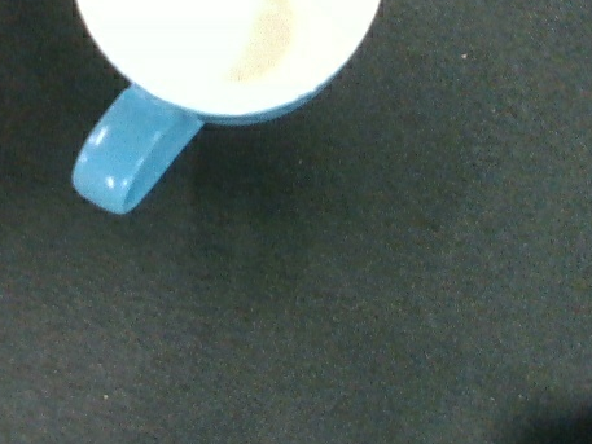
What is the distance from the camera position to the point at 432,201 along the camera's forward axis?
21.1 cm

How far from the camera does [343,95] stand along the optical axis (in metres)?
0.21

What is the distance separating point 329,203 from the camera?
0.689 ft

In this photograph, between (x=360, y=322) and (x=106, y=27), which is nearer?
(x=106, y=27)

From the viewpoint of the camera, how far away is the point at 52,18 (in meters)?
0.21

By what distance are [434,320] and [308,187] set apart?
48 mm

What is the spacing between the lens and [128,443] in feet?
0.67

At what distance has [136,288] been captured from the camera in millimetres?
207

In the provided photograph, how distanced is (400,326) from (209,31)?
9.1cm

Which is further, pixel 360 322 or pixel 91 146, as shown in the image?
pixel 360 322

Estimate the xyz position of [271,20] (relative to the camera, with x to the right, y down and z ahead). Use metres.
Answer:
(-0.006, -0.051, 0.201)

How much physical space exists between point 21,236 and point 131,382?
1.92 inches

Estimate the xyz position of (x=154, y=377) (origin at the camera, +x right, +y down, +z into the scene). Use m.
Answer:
(-0.037, 0.041, 0.206)

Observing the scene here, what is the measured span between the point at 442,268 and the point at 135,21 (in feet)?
0.33

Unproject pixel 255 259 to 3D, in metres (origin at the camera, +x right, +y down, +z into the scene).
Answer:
(-0.011, 0.010, 0.208)

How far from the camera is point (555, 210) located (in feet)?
0.70

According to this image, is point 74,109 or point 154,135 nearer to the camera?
point 154,135

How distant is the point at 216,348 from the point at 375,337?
0.04 m

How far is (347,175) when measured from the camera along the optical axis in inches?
8.29

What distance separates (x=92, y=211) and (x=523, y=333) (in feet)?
0.39

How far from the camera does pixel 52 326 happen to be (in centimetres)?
20.5
